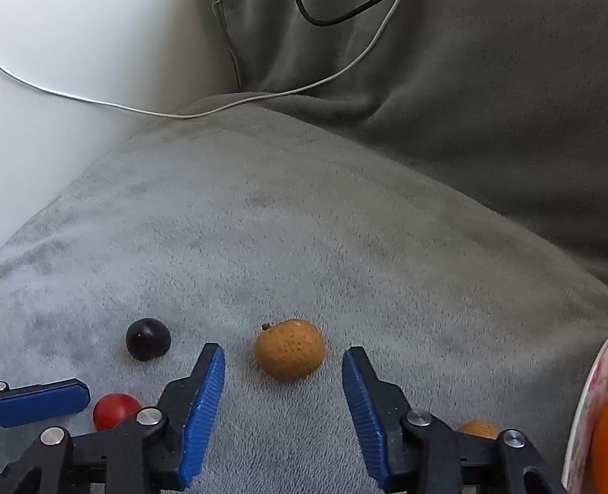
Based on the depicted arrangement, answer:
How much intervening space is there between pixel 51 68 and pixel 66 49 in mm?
21

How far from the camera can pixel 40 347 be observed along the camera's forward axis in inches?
5.97

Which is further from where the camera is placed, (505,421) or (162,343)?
(162,343)

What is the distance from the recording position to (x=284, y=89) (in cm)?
29.9

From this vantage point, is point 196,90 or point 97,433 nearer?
point 97,433

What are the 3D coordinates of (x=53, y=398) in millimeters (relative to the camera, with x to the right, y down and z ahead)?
(-119, 71, 113)

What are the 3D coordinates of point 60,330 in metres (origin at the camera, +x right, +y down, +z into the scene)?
(-0.149, 0.049, 0.160)

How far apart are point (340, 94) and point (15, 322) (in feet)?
1.034

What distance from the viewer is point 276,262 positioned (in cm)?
18.1

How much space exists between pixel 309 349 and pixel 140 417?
0.253ft

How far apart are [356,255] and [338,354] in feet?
0.185

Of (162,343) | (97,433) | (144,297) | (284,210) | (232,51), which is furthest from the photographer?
(232,51)

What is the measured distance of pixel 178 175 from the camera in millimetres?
243

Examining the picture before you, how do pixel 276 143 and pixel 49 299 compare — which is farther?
pixel 276 143

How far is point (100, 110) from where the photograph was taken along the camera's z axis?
25.6 cm

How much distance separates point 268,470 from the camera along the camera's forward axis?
114 mm

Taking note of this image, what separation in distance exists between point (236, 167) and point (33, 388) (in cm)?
19.6

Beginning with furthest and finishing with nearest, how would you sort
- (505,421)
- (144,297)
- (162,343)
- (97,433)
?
(144,297)
(162,343)
(505,421)
(97,433)

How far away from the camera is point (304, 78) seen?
279mm

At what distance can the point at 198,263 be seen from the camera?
186 millimetres

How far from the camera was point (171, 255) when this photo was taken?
0.192 metres

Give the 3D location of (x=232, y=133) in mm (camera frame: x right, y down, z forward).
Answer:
(-59, -98, 269)

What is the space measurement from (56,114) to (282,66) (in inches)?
8.59
